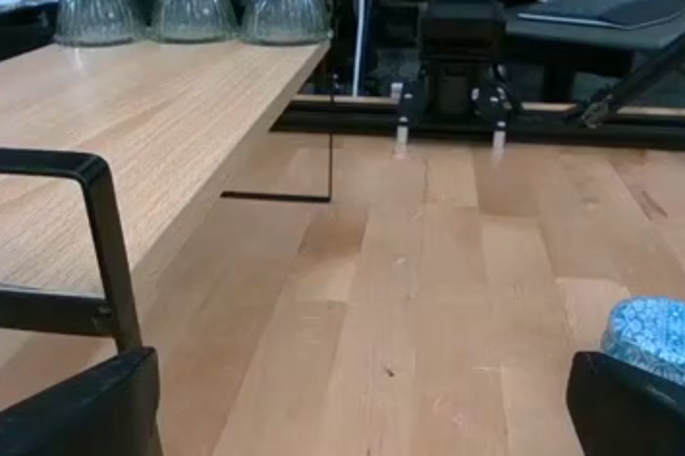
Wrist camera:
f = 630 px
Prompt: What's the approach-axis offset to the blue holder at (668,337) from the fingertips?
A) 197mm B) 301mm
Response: A

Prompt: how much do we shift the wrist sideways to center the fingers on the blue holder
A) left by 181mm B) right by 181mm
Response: B

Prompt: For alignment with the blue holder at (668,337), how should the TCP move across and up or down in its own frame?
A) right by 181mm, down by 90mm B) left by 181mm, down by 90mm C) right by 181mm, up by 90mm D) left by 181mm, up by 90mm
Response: A

